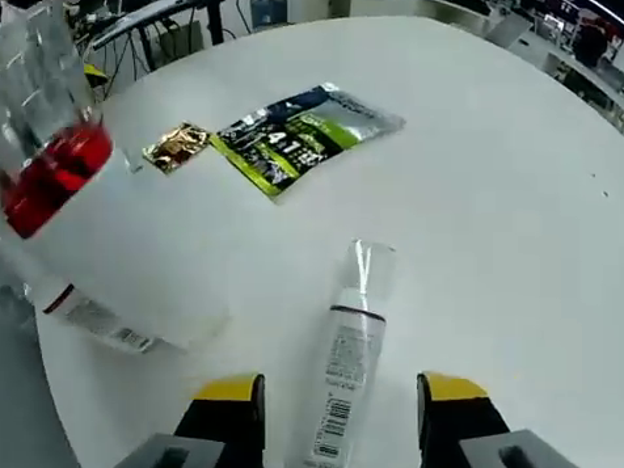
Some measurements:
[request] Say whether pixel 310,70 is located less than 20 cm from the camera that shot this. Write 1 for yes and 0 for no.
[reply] 0
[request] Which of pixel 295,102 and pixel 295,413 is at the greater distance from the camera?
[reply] pixel 295,102
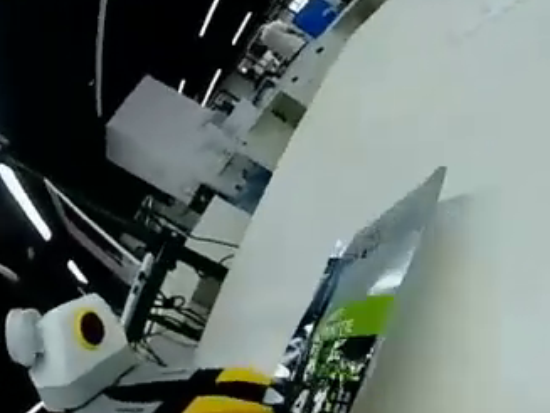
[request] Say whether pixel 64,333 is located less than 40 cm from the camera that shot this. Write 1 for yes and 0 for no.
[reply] 1
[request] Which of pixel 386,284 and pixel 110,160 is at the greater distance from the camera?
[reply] pixel 110,160
